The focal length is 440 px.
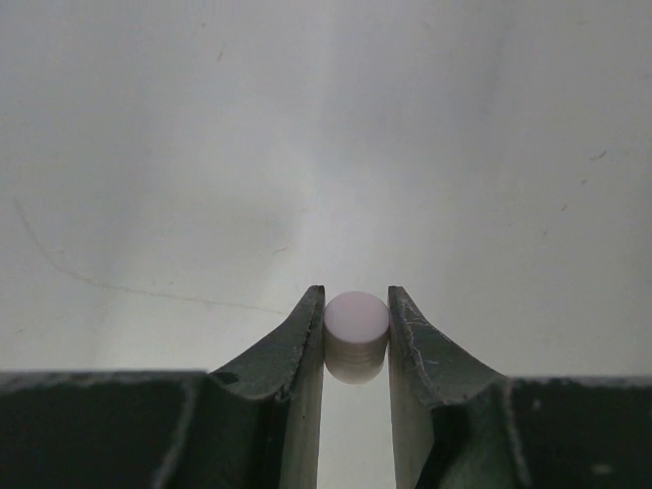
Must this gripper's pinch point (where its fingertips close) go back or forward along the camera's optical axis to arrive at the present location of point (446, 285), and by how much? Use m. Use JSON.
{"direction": "forward", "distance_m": 0.053}

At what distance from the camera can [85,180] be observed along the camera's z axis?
203mm

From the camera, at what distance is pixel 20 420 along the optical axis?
0.034 m

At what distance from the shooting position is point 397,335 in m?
0.104

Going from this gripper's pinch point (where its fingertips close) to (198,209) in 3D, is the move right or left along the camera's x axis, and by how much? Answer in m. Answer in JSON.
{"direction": "left", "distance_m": 0.069}

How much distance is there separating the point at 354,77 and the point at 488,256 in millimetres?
103

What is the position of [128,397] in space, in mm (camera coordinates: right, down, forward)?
(-15, 12, 35)

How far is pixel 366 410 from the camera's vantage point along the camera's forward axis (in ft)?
0.671

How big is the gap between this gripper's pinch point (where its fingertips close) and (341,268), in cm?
5.4

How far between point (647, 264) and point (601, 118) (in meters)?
0.074

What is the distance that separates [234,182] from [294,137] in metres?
0.034

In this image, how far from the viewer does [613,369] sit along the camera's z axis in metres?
0.201

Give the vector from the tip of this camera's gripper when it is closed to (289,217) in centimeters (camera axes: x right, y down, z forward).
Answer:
(-2.8, -3.1, 5.3)

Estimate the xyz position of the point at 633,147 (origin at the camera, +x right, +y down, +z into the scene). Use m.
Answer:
(0.148, -0.047, 0.197)

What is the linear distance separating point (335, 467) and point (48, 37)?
0.760 ft

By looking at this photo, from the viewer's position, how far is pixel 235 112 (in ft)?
0.658

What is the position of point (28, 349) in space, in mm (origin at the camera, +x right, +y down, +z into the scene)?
(-132, 47, 206)

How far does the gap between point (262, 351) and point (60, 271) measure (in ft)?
0.502

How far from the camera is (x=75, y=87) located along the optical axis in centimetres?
20.1

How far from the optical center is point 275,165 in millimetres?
201

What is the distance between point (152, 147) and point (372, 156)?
98mm

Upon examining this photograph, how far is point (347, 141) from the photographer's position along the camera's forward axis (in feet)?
0.656
